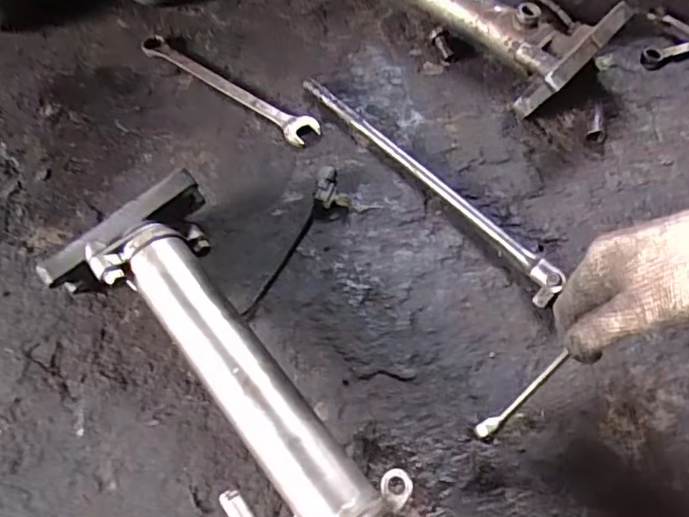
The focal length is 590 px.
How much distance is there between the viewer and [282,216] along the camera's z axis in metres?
0.588

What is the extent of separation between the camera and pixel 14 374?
20.01 inches

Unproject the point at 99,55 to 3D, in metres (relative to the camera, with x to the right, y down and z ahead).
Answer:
(-0.289, -0.240, 0.696)

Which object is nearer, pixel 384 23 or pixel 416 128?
pixel 416 128

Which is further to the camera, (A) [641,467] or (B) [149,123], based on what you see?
(B) [149,123]

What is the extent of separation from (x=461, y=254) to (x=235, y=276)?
0.214m

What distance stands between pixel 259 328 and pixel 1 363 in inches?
8.87

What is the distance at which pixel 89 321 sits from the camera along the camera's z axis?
1.749 ft

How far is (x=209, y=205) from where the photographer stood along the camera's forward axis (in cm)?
58.6

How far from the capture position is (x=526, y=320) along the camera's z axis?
529 mm

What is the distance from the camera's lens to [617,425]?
0.484 meters

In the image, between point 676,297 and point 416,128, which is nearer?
point 676,297

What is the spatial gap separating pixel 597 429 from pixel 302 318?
0.265 m

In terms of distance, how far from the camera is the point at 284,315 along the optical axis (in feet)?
1.753

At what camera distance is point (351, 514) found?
1.251ft

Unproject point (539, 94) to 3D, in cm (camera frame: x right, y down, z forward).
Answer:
(19.8, -16.6, 59.7)

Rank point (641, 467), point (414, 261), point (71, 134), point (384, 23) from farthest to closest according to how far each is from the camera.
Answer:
1. point (384, 23)
2. point (71, 134)
3. point (414, 261)
4. point (641, 467)

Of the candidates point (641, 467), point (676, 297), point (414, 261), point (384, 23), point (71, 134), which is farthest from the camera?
point (384, 23)

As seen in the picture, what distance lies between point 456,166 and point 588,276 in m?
0.227

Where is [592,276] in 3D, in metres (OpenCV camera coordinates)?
(0.175, 0.013, 0.417)

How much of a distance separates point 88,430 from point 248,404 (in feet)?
0.520

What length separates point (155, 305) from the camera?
0.471 metres

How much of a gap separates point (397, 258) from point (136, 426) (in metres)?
0.273
